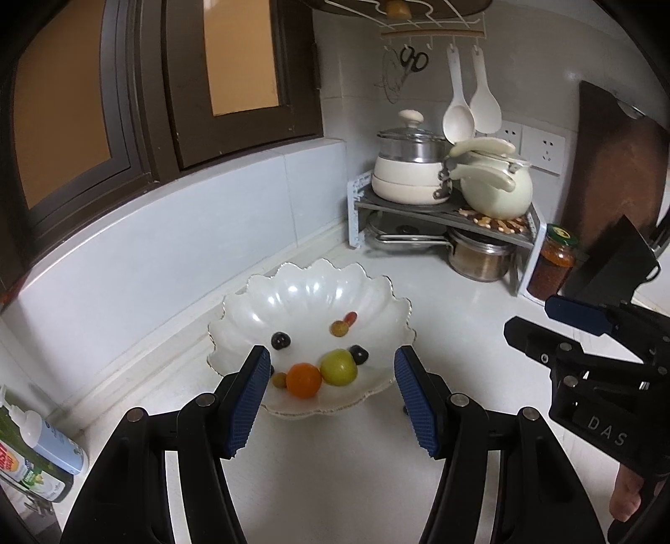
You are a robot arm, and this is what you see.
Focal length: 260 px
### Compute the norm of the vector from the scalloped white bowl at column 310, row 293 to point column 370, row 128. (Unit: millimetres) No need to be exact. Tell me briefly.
About 459 mm apart.

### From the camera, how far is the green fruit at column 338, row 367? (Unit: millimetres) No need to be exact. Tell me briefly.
About 300 mm.

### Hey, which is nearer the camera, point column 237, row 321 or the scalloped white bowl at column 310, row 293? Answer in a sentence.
Point column 237, row 321 is closer.

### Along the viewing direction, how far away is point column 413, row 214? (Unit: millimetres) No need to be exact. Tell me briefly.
Roughly 462 mm from the viewpoint.

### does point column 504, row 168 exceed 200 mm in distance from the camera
Yes

